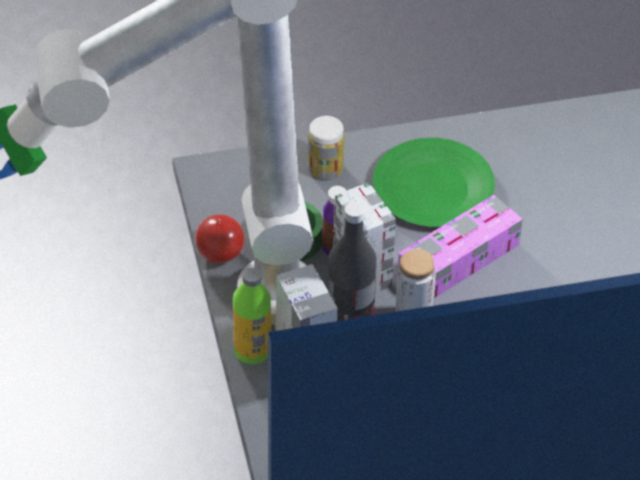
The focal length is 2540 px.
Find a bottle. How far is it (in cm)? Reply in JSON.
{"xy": [251, 318], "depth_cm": 404.8}
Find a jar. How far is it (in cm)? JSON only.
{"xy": [326, 147], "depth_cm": 434.3}
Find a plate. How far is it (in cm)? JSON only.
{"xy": [432, 180], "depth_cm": 440.6}
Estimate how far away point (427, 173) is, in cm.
441.7
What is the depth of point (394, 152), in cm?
442.9
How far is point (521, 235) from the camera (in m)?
4.329
